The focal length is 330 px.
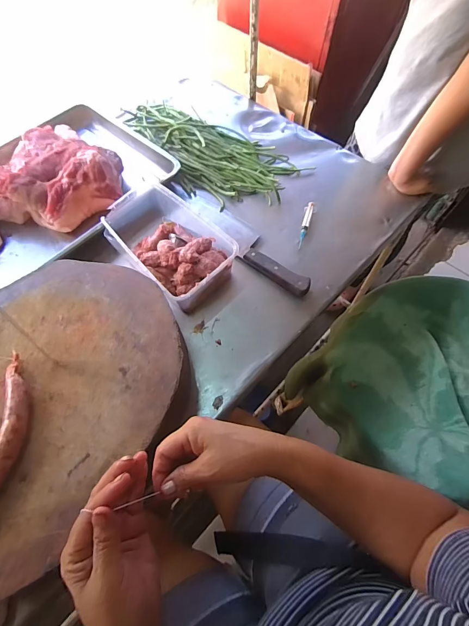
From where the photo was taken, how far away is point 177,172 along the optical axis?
73.7 centimetres

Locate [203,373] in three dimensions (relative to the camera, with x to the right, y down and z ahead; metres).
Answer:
(-0.053, 0.103, 0.564)

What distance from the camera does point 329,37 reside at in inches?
49.37

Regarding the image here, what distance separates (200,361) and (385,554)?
1.166 feet

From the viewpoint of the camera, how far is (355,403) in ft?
2.179

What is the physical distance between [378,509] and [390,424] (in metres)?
0.344

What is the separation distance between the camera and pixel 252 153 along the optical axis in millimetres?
784

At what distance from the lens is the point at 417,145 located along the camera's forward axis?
66.2cm

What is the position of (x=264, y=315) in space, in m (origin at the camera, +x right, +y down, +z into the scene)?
(0.054, 0.005, 0.607)

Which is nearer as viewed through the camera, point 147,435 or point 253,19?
point 147,435

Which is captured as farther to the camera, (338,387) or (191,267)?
(338,387)

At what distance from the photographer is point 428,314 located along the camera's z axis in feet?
2.553

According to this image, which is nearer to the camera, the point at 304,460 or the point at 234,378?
the point at 304,460

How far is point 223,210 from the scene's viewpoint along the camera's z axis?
0.712m

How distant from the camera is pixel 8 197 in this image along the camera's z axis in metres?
0.646

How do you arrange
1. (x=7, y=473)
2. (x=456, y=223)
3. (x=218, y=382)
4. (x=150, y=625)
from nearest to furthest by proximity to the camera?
(x=150, y=625), (x=7, y=473), (x=218, y=382), (x=456, y=223)

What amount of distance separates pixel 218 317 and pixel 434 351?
0.471m

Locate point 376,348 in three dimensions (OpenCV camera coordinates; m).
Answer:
(0.303, 0.075, 0.706)

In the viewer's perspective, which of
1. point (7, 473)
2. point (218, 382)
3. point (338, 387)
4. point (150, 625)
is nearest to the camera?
point (150, 625)

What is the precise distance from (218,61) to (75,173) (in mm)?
1123

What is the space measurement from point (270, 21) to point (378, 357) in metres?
1.358

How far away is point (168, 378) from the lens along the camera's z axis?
45.9 cm

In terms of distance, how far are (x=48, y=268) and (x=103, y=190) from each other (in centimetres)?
22.4
